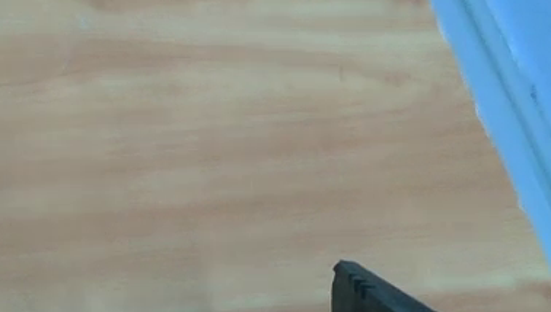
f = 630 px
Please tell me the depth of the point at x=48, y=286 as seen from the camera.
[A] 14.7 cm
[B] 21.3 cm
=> B
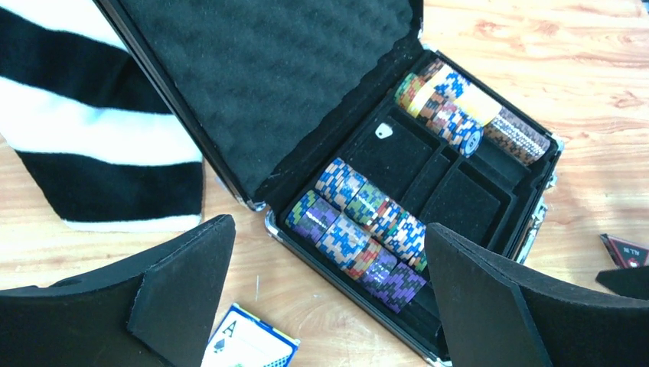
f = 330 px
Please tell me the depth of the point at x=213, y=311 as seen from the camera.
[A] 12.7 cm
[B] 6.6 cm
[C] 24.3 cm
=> A
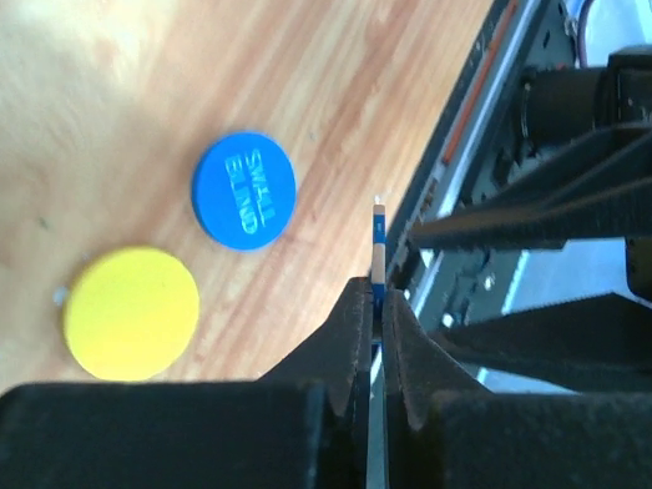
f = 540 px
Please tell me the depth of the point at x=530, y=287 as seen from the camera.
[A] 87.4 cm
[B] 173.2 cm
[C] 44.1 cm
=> C
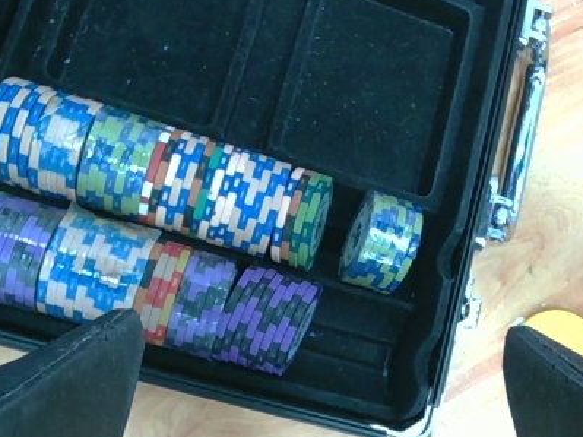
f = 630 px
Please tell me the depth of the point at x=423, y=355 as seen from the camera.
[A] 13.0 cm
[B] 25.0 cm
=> B
